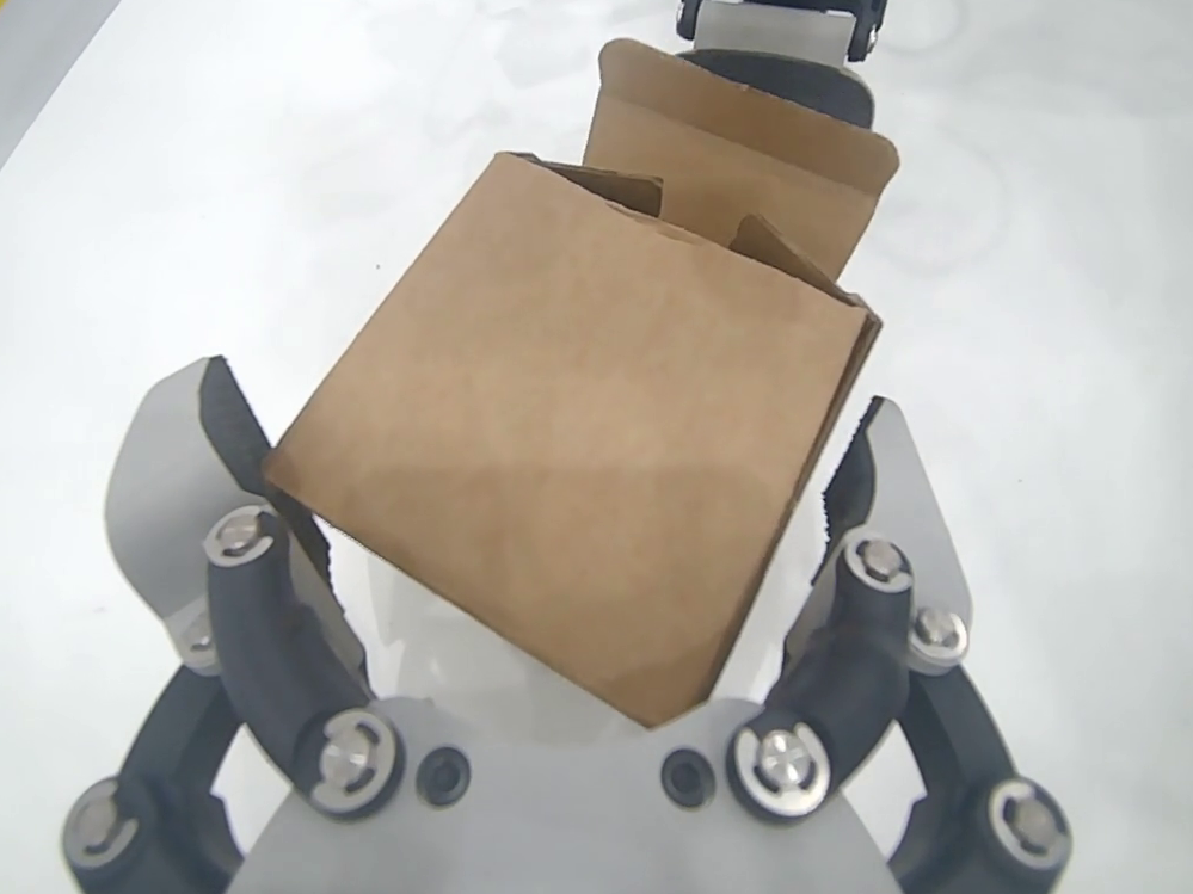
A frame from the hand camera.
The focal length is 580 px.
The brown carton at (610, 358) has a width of 0.080m.
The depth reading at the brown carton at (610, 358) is 0.100m.
